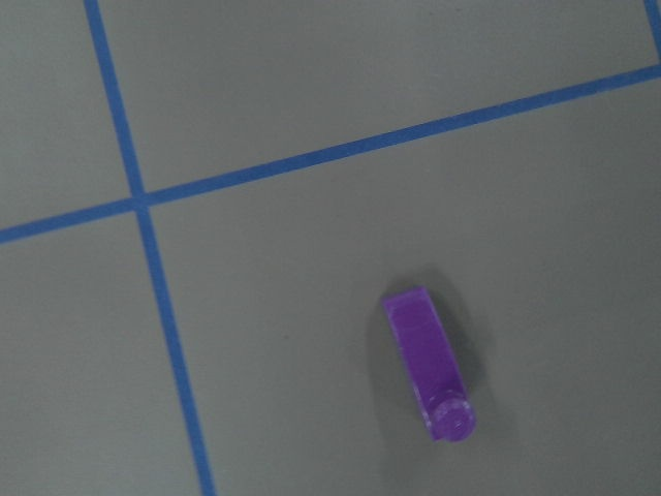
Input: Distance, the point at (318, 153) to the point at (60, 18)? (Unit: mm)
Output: 209
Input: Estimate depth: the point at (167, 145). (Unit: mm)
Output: 345
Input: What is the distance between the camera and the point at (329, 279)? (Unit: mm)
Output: 347
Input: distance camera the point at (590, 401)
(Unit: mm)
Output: 351
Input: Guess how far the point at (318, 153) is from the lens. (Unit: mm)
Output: 348
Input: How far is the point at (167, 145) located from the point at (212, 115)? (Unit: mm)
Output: 38
